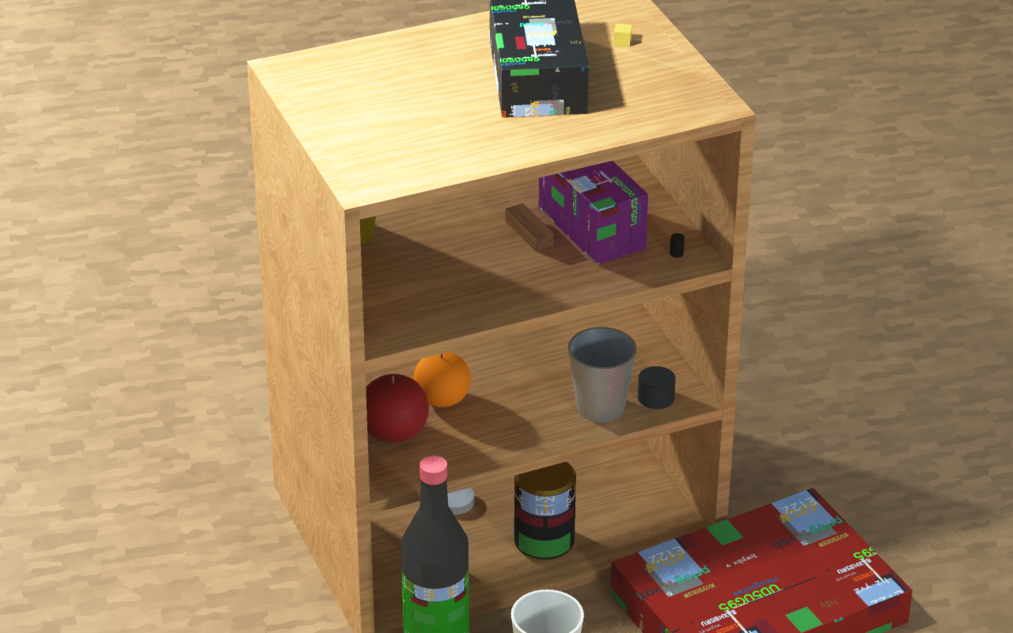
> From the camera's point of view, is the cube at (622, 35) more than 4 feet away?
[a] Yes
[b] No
[a]
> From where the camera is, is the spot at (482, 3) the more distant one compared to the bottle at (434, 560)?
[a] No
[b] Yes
[b]
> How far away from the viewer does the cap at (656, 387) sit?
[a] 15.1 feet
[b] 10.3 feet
[b]
